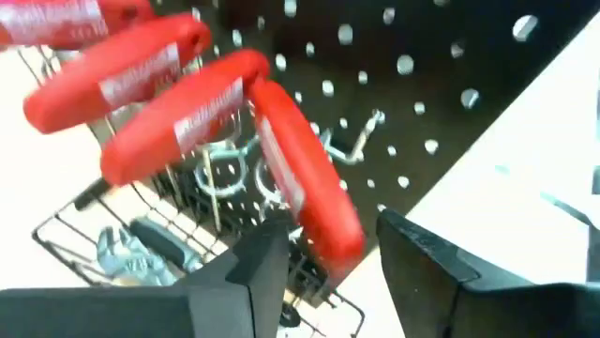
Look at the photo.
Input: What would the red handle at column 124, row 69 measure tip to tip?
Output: 79 millimetres
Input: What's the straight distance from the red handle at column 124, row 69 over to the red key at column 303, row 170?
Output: 83 millimetres
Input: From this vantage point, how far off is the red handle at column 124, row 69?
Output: 116 millimetres
